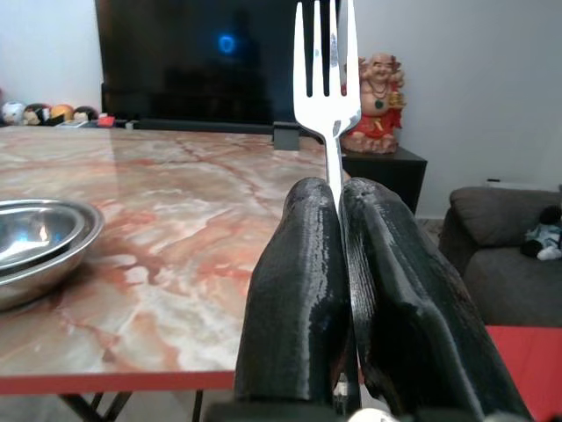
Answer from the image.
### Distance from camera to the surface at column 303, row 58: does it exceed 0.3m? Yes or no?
No

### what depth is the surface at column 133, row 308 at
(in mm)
302mm

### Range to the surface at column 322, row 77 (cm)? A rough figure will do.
12cm

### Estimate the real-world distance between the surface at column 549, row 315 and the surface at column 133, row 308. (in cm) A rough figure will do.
96cm

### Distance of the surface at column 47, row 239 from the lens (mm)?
362mm

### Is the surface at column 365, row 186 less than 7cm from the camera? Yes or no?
No

